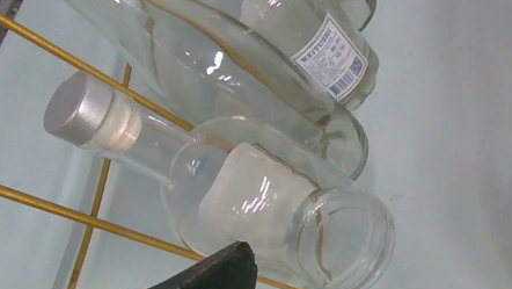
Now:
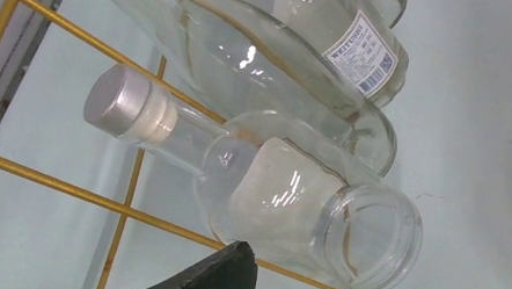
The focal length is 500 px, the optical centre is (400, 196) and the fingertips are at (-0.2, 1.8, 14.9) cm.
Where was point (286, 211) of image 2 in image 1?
[257, 217]
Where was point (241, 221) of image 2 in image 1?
[211, 228]
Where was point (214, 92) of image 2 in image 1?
[181, 98]
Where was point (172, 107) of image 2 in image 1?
[137, 114]
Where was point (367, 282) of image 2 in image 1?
[341, 285]
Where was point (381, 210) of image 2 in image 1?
[354, 213]
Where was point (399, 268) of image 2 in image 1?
[372, 270]
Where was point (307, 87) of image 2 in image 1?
[276, 92]
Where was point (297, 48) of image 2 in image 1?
[265, 52]
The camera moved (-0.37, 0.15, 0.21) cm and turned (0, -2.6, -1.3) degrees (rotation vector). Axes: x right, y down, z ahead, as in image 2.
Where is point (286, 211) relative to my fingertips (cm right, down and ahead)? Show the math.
Same point in image 1: (257, 217)
Lens distortion: small
Without the rotation = (257, 217) rotated by (0, 2.6, 1.3) degrees = (281, 214)
Disparity in x = 281 - 286 = -5 px, too small to triangulate
Depth by eye: about 29.4 cm
Right of the camera = (x - centre x) * depth / focal length = (286 - 400) * 29.4 / 500 = -6.7 cm
Down from the camera = (y - centre y) * depth / focal length = (211 - 196) * 29.4 / 500 = 0.9 cm
Offset = (right, down, depth) - fingertips = (-6.7, 0.9, 29.4) - (-0.2, 1.8, 14.9) = (-6.5, -0.9, 14.5) cm
Between the fingers? no
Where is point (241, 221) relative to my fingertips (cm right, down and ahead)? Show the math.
Same point in image 1: (211, 228)
Lens distortion: small
Without the rotation = (211, 228) rotated by (0, 2.6, 1.3) degrees = (236, 224)
Disparity in x = 236 - 241 = -5 px, too small to triangulate
Depth by eye: about 28.9 cm
Right of the camera = (x - centre x) * depth / focal length = (241 - 400) * 28.9 / 500 = -9.2 cm
Down from the camera = (y - centre y) * depth / focal length = (221 - 196) * 28.9 / 500 = 1.4 cm
Offset = (right, down, depth) - fingertips = (-9.2, 1.4, 28.9) - (-0.2, 1.8, 14.9) = (-9.0, -0.4, 14.0) cm
Between the fingers? no
